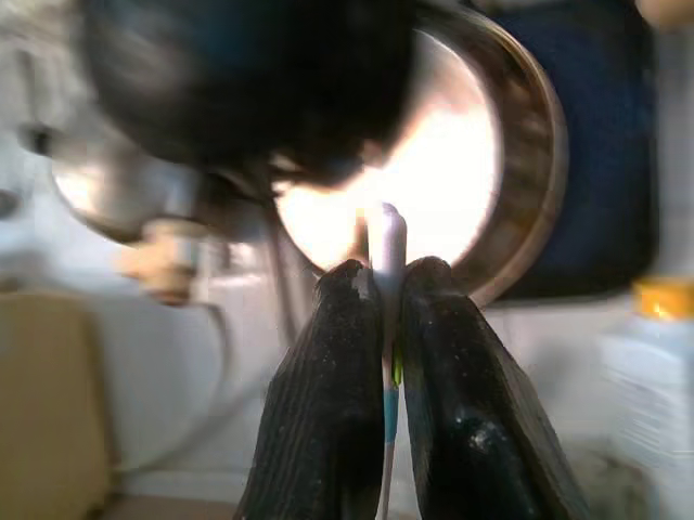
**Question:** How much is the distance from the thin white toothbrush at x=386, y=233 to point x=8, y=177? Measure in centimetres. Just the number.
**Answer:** 70.8

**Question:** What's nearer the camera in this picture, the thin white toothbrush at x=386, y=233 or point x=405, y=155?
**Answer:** thin white toothbrush at x=386, y=233

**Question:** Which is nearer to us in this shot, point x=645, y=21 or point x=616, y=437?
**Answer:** point x=645, y=21

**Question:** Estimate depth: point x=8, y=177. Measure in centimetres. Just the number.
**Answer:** 60.2

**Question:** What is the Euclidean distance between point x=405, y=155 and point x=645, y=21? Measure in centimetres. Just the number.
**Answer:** 20.4

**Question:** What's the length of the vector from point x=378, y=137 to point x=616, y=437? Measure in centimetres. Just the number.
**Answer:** 34.6

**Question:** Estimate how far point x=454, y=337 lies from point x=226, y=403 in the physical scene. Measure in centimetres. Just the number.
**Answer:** 50.5

